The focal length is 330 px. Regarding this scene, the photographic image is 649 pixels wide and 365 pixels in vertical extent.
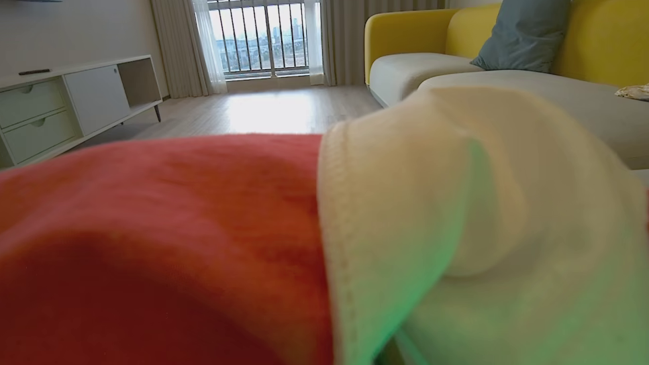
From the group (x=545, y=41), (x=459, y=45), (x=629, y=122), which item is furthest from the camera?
(x=459, y=45)

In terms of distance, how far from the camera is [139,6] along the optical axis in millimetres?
2780

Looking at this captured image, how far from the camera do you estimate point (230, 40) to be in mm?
3365

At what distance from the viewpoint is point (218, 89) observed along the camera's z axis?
3.39 metres

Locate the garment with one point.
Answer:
(121, 257)

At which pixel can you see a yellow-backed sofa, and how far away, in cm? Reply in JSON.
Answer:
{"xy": [645, 29], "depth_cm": 99.6}

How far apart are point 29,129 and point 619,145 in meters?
1.93

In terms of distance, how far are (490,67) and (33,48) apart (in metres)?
2.39

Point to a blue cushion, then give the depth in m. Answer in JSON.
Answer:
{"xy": [527, 23], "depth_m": 1.382}

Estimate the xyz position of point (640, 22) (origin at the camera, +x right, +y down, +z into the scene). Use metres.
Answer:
(1.005, -0.507, 1.012)

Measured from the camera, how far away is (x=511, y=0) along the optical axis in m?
1.51

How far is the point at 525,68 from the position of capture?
54.36 inches

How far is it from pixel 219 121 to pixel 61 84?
1030 mm

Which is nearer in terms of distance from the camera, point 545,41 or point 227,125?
point 545,41

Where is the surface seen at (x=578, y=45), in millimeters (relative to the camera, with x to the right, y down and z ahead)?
(980, -527, 1256)

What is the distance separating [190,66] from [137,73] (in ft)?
3.81

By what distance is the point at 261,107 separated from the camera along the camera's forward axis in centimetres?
271.0

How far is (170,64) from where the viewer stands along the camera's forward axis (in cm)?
321.0

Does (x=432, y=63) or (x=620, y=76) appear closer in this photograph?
(x=620, y=76)

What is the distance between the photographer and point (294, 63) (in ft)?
11.56

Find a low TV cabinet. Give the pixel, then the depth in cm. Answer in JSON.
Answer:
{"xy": [21, 109], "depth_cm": 127.1}
